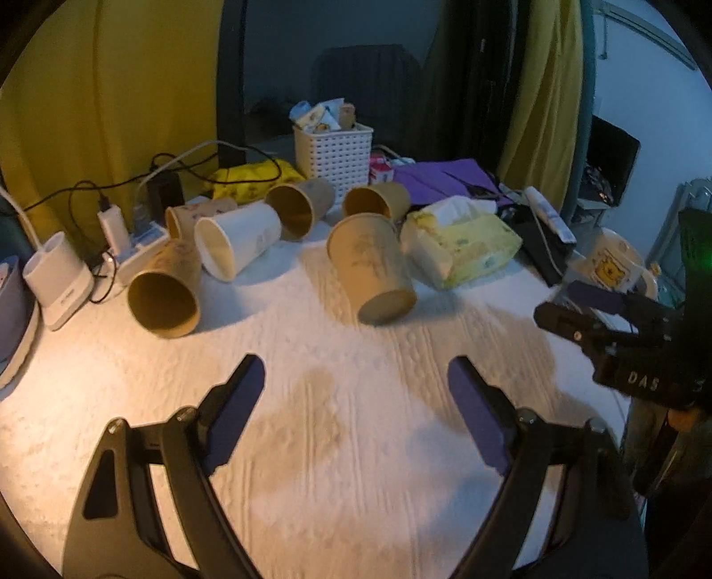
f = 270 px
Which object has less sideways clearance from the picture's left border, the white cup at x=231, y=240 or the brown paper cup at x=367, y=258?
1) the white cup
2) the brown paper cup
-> 1) the white cup
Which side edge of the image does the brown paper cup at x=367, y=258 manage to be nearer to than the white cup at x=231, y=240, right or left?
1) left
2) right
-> 2) right
